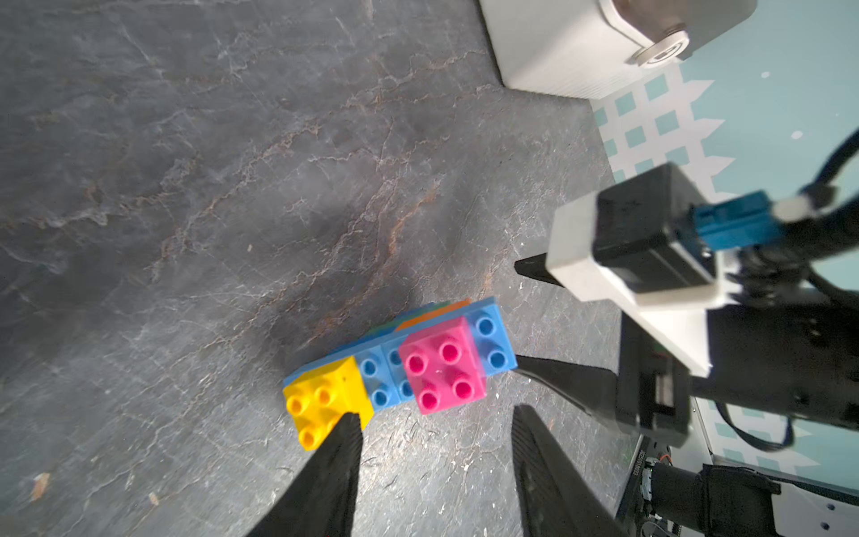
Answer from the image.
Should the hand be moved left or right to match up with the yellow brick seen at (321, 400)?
Left.
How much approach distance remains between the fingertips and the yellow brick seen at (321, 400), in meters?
About 0.036 meters.
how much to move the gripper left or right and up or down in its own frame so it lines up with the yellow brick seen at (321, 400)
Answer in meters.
0.053 meters left, 0.031 meters down.
